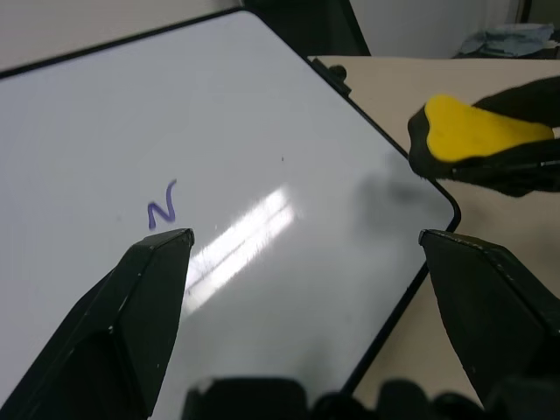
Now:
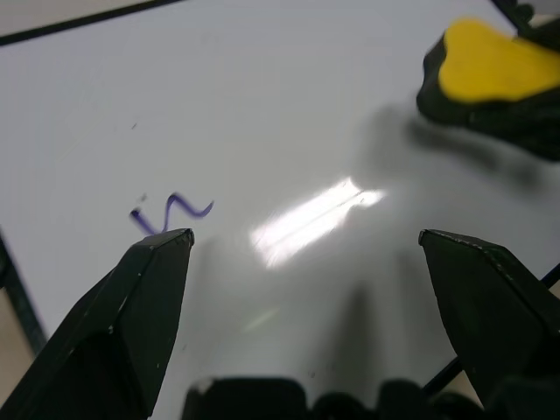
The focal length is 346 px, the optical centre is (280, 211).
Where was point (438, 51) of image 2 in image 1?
moved
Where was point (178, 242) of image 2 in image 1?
on the gripper
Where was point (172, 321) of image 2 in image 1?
on the gripper
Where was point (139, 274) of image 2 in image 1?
on the gripper
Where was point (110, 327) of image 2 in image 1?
on the gripper
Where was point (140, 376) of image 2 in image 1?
on the gripper
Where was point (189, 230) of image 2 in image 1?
on the gripper
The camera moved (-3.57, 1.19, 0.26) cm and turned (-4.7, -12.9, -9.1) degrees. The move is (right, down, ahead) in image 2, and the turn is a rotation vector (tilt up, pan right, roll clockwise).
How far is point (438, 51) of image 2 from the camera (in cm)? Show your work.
In image 1: it moved, so can't triangulate
Depth ≈ 13.0 cm
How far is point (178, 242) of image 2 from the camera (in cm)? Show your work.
In image 1: it moves with the camera, so can't triangulate
Depth ≈ 9.2 cm
